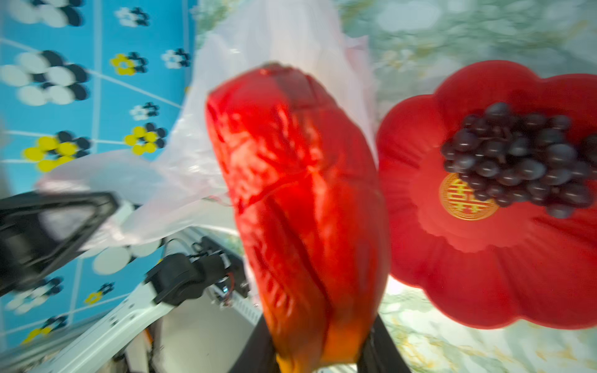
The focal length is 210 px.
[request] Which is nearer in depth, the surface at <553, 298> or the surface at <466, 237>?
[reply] The surface at <553, 298>
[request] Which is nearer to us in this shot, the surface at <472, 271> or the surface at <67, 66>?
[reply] The surface at <472, 271>
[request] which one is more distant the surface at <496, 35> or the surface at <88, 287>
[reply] The surface at <88, 287>
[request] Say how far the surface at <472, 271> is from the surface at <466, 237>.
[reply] About 37 millimetres
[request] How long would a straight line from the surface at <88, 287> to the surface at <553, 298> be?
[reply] About 890 millimetres
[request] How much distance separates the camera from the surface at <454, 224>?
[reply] About 266 millimetres
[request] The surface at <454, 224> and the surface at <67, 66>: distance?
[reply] About 783 millimetres
